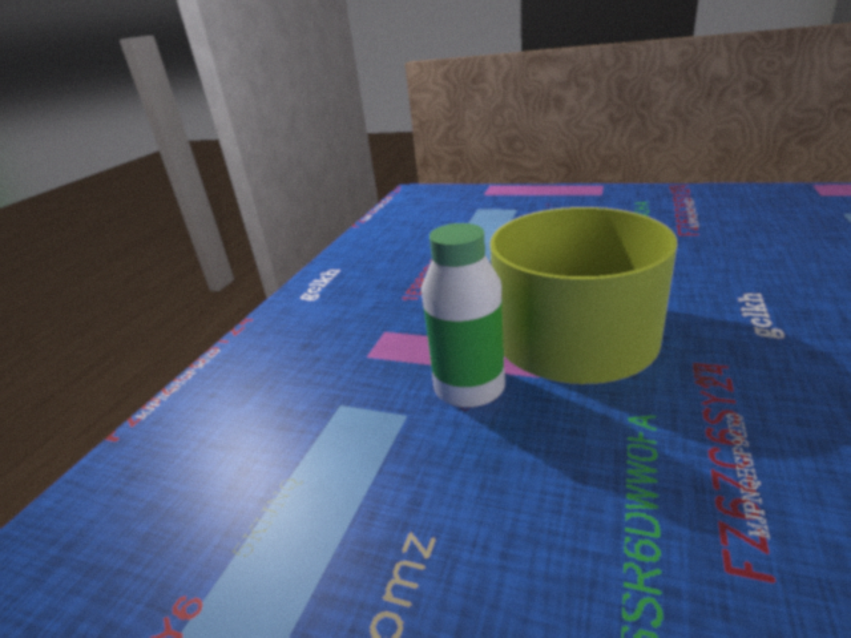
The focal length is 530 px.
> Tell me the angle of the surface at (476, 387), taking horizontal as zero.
89 deg
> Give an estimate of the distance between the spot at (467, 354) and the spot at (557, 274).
6 inches
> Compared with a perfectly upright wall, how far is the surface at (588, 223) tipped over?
1 deg
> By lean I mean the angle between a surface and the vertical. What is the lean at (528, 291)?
1 deg
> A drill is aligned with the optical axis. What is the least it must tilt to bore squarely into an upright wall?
31 deg
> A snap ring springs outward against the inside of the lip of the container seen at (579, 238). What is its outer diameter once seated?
4 inches
